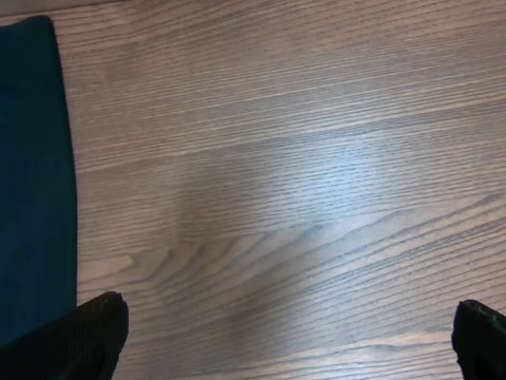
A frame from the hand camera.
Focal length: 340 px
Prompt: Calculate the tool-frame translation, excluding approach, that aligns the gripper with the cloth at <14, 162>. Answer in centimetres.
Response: 26.4 to the left, then 4.5 down

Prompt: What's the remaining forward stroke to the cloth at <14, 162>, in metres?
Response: 0.229

